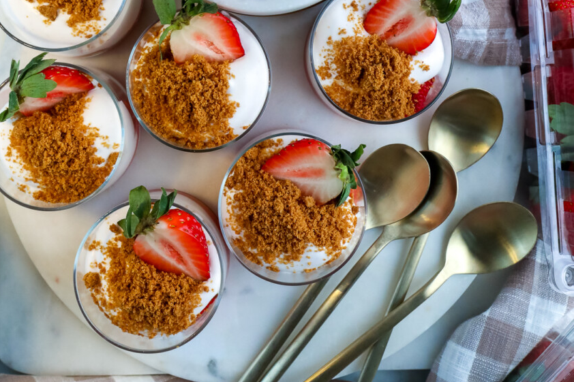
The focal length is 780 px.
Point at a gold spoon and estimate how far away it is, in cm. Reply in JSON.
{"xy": [465, 148], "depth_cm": 38.9}
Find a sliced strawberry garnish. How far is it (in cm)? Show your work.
Pixel: (315, 169)
Edges: (268, 159), (355, 178)
Apparent size = sqrt((355 - 268)**2 + (178 - 159)**2) = 89 px
Actual size ~ 4.0 cm
Distance = focal length * actual size / apparent size = 780 * 4.0 / 89 = 35.1 cm
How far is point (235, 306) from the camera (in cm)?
38.8
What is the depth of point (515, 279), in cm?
39.0
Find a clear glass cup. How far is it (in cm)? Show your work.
Pixel: (95, 256)
Edges: (88, 323), (219, 229)
Apparent size = sqrt((219 - 88)**2 + (323 - 229)**2) = 161 px
Actual size ~ 7.5 cm
Distance = focal length * actual size / apparent size = 780 * 7.5 / 161 = 36.3 cm
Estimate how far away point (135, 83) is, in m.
0.361
